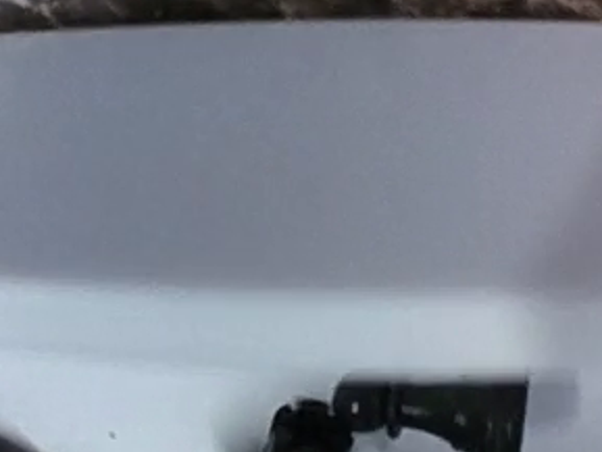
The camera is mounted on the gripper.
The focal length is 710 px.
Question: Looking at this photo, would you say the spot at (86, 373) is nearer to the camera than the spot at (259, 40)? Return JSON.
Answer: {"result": false}

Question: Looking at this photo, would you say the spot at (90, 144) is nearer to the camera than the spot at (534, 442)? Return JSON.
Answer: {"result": true}

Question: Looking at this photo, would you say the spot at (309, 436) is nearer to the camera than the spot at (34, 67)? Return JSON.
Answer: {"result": false}

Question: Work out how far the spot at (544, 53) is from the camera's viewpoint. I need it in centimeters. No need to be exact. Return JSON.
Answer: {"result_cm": 6}

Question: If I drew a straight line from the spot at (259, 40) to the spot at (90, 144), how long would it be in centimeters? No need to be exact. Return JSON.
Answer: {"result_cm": 2}

